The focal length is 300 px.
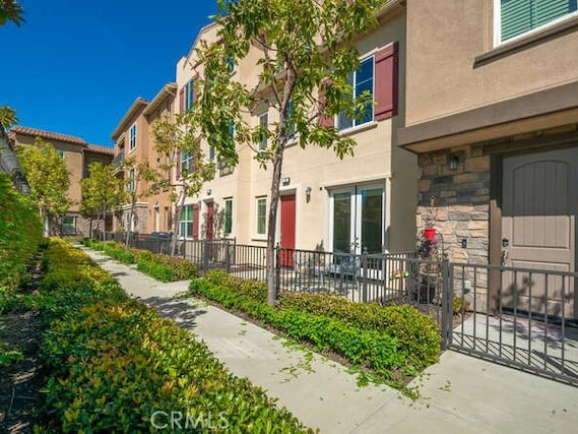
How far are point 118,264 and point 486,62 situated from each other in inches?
548

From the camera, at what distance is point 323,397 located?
2917 millimetres

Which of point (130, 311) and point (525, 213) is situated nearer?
point (130, 311)

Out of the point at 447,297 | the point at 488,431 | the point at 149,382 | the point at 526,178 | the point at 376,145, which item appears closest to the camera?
the point at 149,382

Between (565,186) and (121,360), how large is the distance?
238 inches

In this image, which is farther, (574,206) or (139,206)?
(139,206)

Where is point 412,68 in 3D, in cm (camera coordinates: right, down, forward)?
(235, -281, 571)

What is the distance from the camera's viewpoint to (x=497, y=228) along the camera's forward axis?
5.15 m

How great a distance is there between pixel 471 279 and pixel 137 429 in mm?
5639

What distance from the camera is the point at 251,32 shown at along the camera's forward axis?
14.3ft

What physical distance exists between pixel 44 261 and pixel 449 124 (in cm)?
1039

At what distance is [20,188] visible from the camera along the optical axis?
7.27m

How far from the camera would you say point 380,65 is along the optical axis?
7.59 metres

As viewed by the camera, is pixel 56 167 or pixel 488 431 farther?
pixel 56 167

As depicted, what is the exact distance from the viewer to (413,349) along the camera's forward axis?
3464mm

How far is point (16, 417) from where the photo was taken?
7.58ft

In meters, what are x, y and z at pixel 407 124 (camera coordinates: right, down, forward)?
(2.29, -1.77, 5.79)

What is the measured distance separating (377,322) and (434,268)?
8.45 ft

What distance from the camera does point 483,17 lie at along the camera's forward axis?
15.9 ft

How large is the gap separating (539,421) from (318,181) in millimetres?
7278

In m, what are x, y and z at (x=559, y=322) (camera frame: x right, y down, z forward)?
(4.10, 1.60, 4.53)

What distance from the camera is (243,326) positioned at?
5001mm

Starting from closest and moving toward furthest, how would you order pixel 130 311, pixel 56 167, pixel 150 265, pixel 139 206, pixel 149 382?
pixel 149 382 < pixel 130 311 < pixel 150 265 < pixel 56 167 < pixel 139 206
